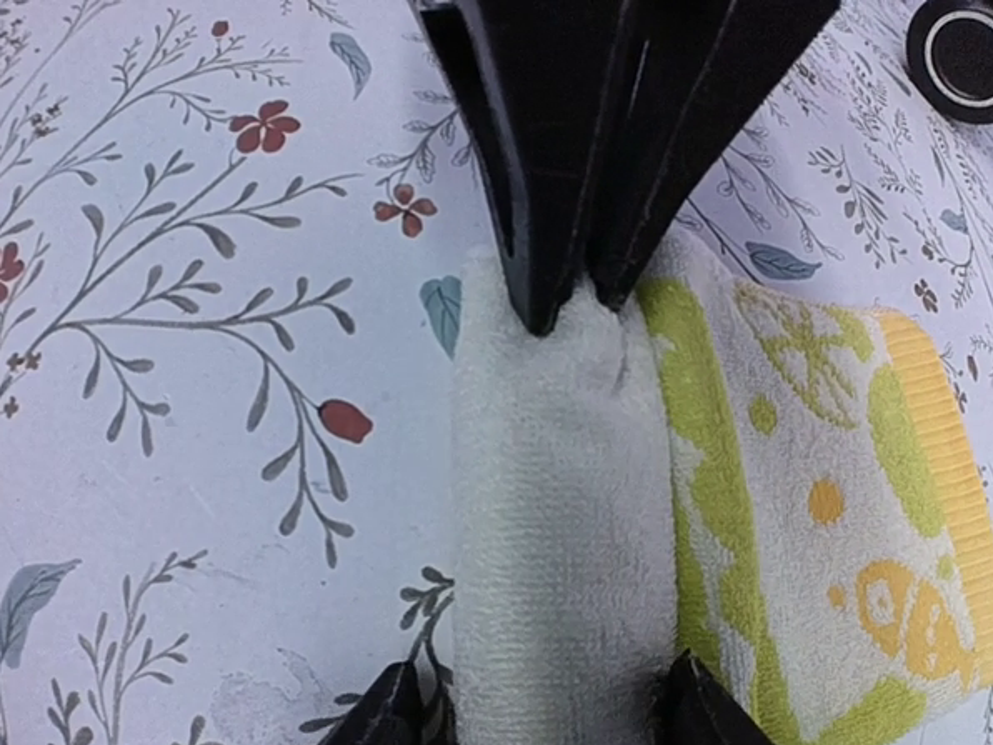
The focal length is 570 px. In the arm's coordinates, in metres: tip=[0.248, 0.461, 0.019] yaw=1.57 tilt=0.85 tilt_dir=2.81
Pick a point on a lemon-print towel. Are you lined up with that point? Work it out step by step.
Lemon-print towel: pixel (842, 600)
Where the gripper would land if it went straight down: (543, 687)
Error right in the image ≈ 0.074 m
Error up in the image ≈ 0.010 m
Image right, in the arm's axes = (cos(yaw), sin(yaw)) = (cos(1.57), sin(1.57)) = (0.001, 1.000)
Image up, in the arm's axes = (-sin(yaw), cos(yaw)) = (-1.000, 0.001)
Move = error right · image right + error up · image up = 0.074 · (0.001, 1.000) + 0.010 · (-1.000, 0.001) = (-0.010, 0.074) m
New position = tip + move = (0.248, 0.461) + (-0.010, 0.074) = (0.238, 0.535) m
Length of the move = √((-0.010)² + 0.074²) = 0.075 m
Lined up (within 0.02 m)? 0.075 ≥ 0.02, so no
